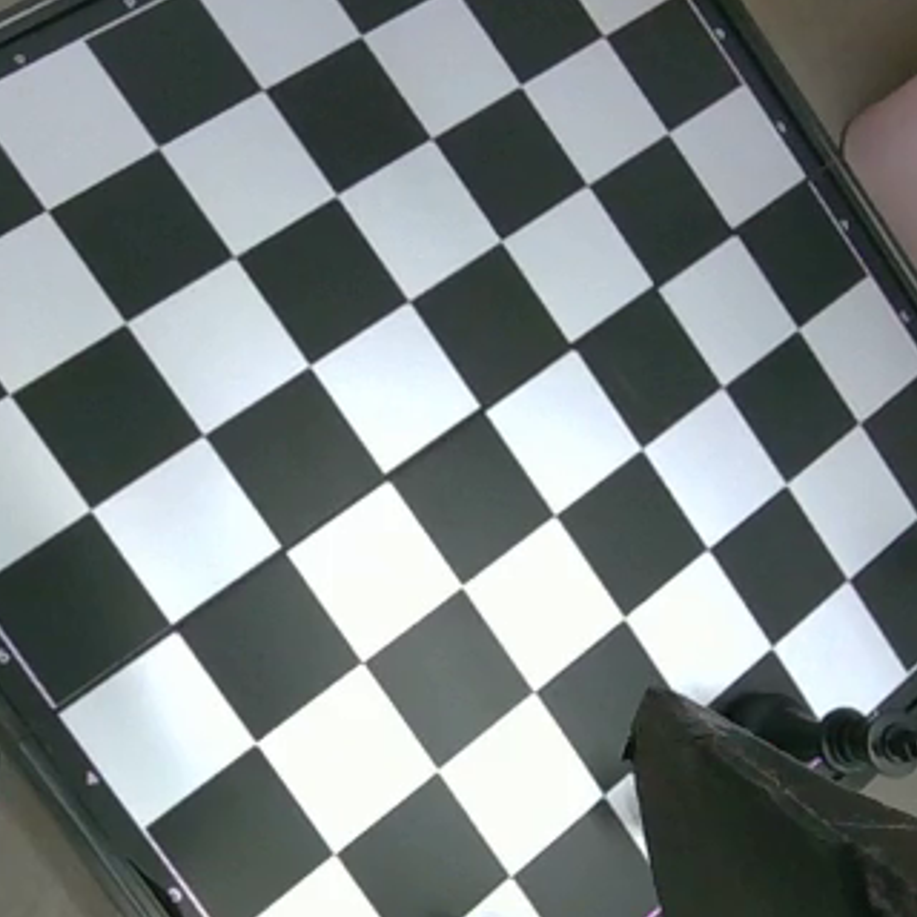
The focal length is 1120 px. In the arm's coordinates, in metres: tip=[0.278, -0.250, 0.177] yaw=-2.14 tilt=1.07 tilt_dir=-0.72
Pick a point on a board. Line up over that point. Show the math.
Board: at (348, 351)
Going straight down, the gripper lands at: (165, 751)
Gap right in the image ≈ 0.046 m
Gap up in the image ≈ 0.108 m
Image right, in the arm's axes = (cos(yaw), sin(yaw)) = (cos(-2.14), sin(-2.14)) = (-0.539, -0.842)
Image up, in the arm's axes = (-sin(yaw), cos(yaw)) = (0.842, -0.539)
Move = gap right * image right + gap up * image up = 0.046 * (-0.539, -0.842) + 0.108 * (0.842, -0.539) = (0.066, -0.097) m
Goal = tip + move = (0.278, -0.250) + (0.066, -0.097) = (0.344, -0.347) m
Length of the move = sqrt(0.066^2 + (-0.097)^2) = 0.117 m
Lined up before moving (within 0.02 m)? 0.117 >= 0.02, so no
